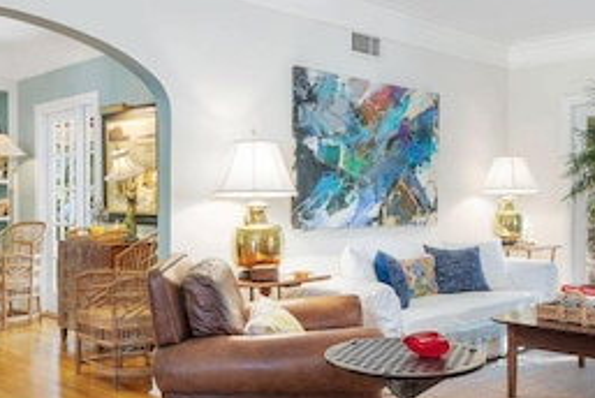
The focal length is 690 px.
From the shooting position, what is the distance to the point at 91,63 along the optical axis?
21.2 feet

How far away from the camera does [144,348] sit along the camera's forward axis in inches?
196

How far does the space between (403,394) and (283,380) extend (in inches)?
25.2

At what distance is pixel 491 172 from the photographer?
6.20 metres

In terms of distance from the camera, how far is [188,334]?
3.01 metres

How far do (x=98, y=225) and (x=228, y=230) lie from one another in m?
1.95

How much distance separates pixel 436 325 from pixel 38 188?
183 inches

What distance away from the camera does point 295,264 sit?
16.1ft

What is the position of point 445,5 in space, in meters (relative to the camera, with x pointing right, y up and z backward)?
(1.19, 1.54, -5.48)

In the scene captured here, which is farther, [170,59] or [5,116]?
[5,116]

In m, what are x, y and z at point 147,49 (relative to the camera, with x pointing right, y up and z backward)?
(-0.89, 0.89, -4.15)

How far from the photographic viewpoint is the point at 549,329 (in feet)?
12.8

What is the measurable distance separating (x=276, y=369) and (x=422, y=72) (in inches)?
151

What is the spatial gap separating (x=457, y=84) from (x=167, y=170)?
124 inches

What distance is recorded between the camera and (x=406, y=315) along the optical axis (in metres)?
4.47

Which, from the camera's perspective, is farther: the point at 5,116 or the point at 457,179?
the point at 5,116

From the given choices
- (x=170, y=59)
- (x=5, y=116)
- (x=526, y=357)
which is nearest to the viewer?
(x=170, y=59)

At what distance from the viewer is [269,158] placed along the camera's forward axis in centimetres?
430

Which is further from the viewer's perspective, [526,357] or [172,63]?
[526,357]

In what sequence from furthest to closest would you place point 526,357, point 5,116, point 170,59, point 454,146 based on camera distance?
1. point 5,116
2. point 454,146
3. point 526,357
4. point 170,59

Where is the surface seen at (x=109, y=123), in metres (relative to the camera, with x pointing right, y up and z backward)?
(-1.65, 0.67, -6.22)

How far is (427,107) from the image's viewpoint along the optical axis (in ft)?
19.5

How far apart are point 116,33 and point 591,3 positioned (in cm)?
367
